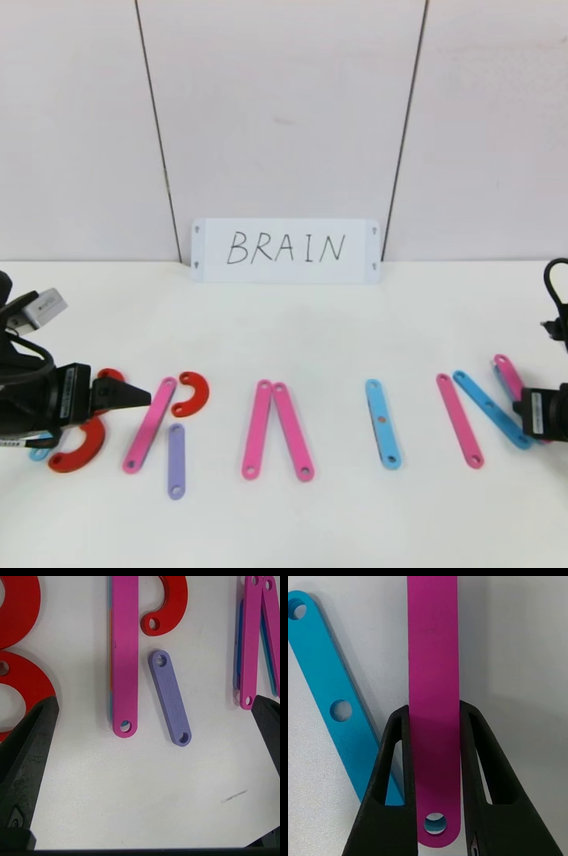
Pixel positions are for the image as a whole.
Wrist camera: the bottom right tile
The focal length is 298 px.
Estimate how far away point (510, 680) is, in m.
0.131
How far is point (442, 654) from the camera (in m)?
0.113
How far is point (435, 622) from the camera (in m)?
0.112
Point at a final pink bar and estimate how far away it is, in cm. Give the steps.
Location: (433, 673)
Opposite edges: (408, 708), (459, 706)
Apparent size = √((459 - 408)² + (708 - 706)²) = 51 px
True size ≈ 2.0 cm
Depth = focal length × true size / apparent size = 298 × 2.0 / 51 = 11.7 cm
